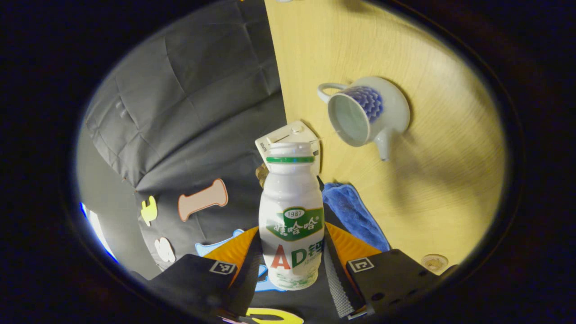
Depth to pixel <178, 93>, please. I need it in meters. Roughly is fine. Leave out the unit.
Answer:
0.43
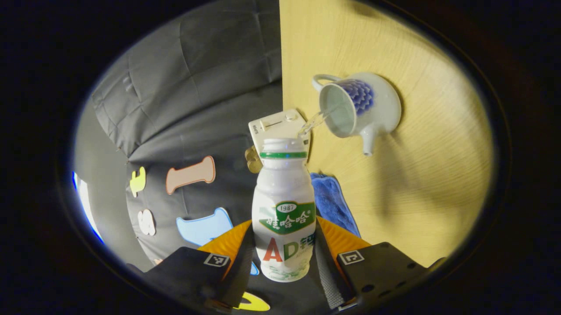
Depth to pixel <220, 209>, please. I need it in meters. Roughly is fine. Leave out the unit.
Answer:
0.52
